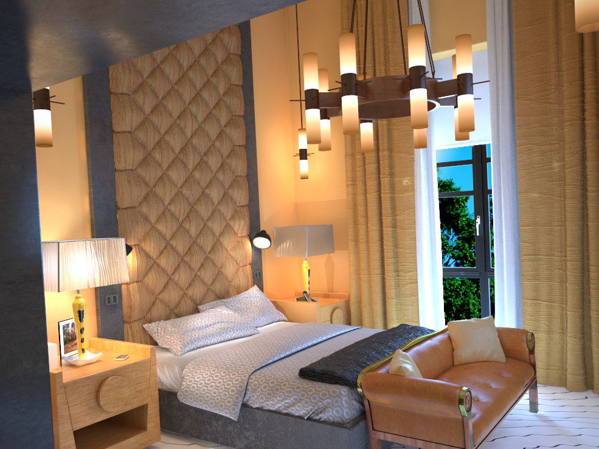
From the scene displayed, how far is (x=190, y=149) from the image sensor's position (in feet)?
15.5

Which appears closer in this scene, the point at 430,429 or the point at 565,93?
the point at 430,429

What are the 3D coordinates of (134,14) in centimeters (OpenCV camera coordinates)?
(-48, -61, 158)

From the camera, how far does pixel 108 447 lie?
10.7 ft

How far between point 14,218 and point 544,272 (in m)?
3.94

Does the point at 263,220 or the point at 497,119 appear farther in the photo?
the point at 263,220

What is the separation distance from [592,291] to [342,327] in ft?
6.51

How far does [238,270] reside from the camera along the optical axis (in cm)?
520

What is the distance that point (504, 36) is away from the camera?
463cm

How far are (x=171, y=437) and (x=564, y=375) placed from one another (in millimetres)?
3158

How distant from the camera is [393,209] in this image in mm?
5259

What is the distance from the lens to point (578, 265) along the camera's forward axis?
4.26 meters

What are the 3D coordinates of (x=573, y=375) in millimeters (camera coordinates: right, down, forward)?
(2199, 1209, 4284)

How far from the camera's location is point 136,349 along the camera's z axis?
363 cm

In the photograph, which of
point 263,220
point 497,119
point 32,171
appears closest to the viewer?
point 32,171

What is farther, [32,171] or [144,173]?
[144,173]

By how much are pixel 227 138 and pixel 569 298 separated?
10.7 ft

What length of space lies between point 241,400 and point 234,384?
0.12m

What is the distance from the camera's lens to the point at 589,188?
165 inches

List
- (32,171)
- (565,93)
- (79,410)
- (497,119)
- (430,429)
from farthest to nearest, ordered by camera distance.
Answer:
(497,119), (565,93), (79,410), (430,429), (32,171)

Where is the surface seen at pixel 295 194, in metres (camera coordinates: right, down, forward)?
(-0.04, -0.34, 6.10)

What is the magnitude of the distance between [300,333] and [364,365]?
3.12 ft

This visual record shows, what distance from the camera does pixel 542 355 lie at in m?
4.50
